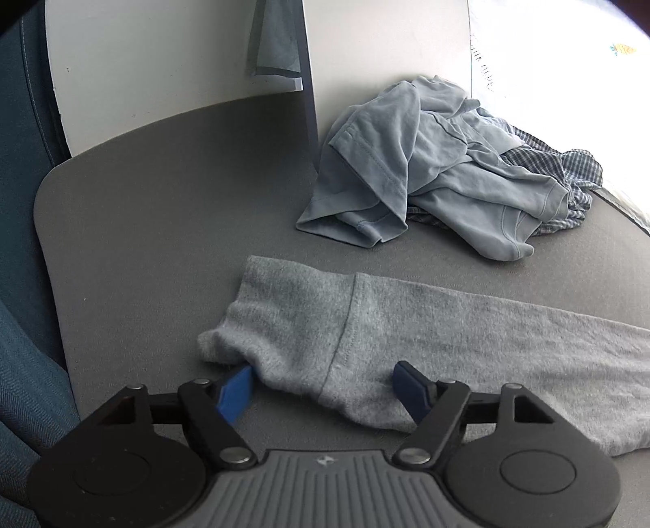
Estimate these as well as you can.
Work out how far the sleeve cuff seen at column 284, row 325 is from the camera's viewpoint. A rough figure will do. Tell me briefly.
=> About 18 centimeters from the camera.
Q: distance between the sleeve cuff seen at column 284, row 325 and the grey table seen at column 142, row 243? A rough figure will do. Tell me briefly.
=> About 16 centimeters apart.
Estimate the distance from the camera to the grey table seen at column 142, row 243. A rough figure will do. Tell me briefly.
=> Roughly 23 centimeters from the viewpoint.
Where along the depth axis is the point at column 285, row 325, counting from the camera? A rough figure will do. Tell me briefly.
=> 18 centimeters, roughly.
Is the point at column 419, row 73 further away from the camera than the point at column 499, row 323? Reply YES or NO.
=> YES
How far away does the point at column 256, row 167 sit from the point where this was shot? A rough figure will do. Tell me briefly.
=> Its depth is about 31 centimeters.
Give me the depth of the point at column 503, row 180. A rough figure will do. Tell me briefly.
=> 25 centimeters from the camera.
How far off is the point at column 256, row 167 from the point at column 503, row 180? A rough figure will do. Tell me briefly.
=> It's about 26 centimeters.
